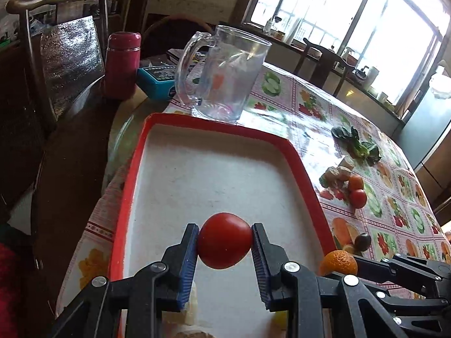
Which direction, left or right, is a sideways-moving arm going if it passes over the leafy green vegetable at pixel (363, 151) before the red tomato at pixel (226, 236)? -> left
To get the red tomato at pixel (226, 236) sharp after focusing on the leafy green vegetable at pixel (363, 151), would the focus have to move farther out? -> no
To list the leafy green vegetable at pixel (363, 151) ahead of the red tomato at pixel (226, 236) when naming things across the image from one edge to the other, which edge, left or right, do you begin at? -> right
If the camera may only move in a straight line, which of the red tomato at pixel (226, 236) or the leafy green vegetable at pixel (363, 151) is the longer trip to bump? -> the leafy green vegetable
